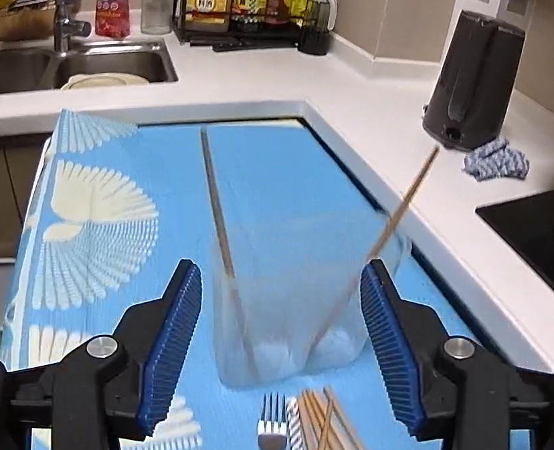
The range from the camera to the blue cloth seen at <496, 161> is 633 millimeters.
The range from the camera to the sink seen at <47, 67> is 852 millimeters.
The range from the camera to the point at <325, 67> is 964 millimeters.
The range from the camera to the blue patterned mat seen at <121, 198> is 536 millimeters.
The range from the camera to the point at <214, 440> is 318 millimeters.
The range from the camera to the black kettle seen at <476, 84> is 598 millimeters.
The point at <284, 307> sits 307 millimeters from the camera.
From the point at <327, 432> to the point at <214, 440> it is 96 millimeters.
